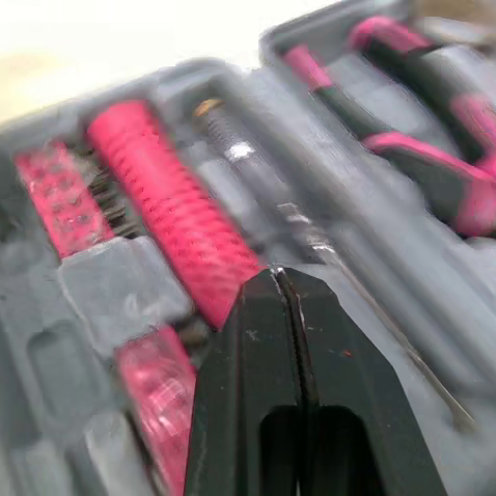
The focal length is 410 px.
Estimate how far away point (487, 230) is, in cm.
12.0
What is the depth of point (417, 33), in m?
0.168
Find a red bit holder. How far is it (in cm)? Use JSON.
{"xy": [211, 256], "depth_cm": 11.5}
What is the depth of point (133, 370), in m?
0.101
